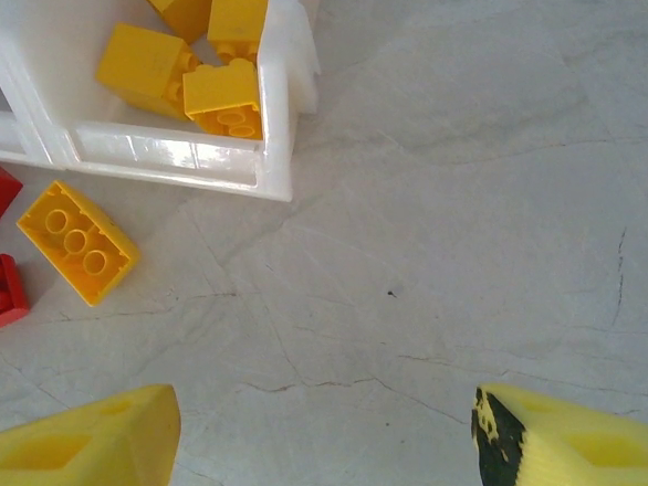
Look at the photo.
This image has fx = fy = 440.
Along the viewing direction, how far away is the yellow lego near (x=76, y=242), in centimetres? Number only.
22.1
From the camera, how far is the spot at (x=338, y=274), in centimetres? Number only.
22.0
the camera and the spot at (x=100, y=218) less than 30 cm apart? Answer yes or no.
Yes.
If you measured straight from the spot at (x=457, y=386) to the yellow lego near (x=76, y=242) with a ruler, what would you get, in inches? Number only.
8.0
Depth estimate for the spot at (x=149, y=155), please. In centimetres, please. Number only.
19.9
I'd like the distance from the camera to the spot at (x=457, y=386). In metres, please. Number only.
0.205
